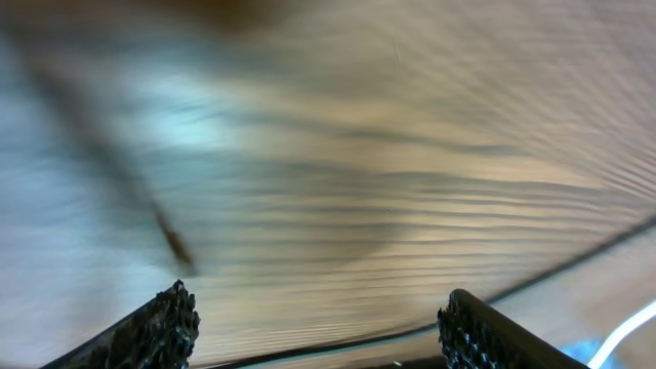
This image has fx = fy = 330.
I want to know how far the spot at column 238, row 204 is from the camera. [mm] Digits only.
87
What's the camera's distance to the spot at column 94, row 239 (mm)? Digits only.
81
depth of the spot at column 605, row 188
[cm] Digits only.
14.5
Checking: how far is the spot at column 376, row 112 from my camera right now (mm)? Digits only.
77
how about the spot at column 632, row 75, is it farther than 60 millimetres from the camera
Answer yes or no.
Yes
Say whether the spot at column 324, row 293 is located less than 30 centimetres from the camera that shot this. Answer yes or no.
Yes
